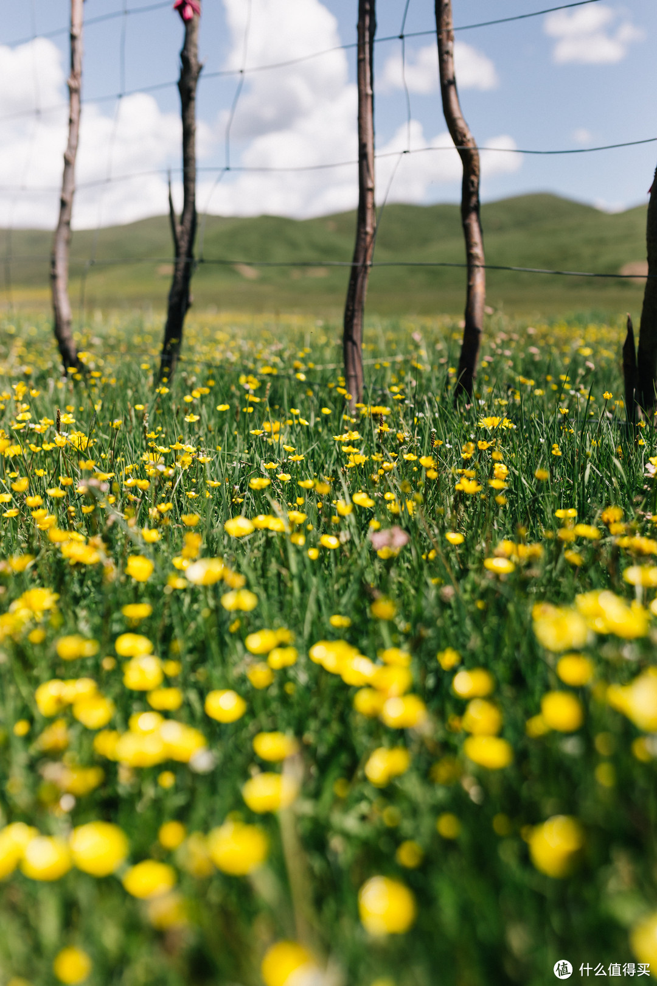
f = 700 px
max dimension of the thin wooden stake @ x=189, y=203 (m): 1.20
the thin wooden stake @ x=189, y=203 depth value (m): 2.27
